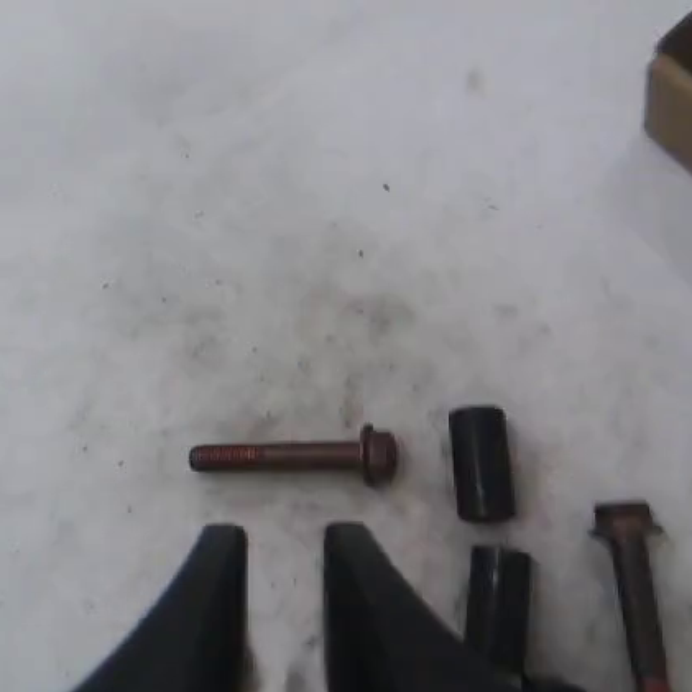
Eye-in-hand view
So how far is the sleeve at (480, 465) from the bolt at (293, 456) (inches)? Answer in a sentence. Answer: From the sleeve at (480, 465) to the bolt at (293, 456) it is 2.7 inches.
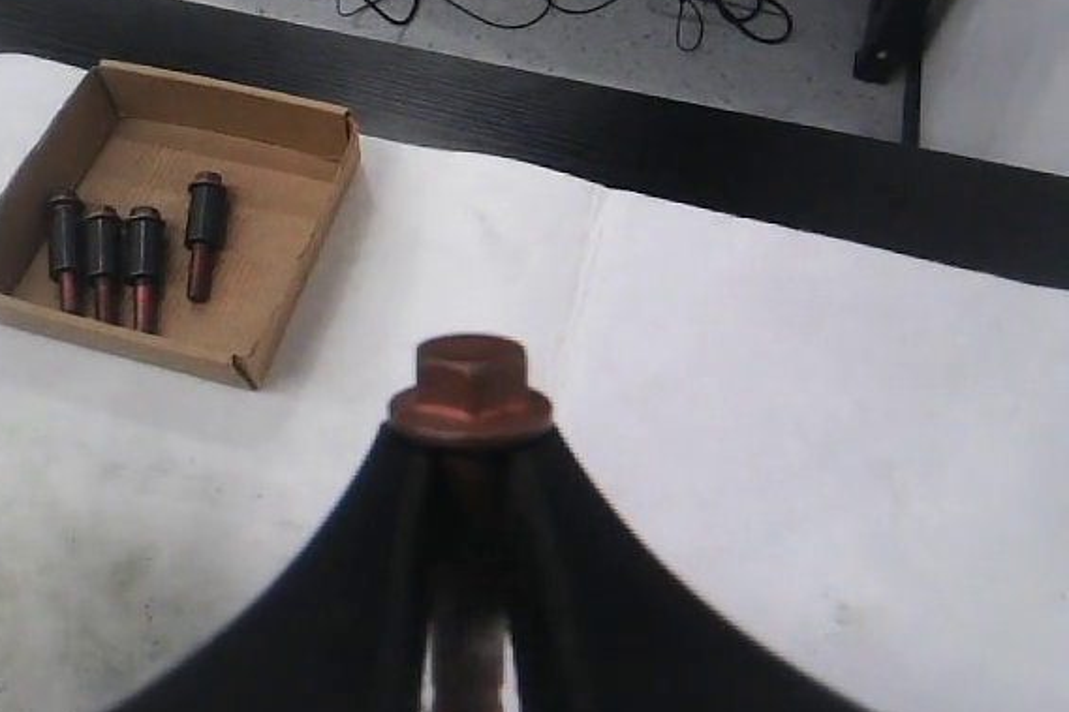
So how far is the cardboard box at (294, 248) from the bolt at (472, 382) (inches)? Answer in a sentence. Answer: From the cardboard box at (294, 248) to the bolt at (472, 382) it is 16.0 inches.
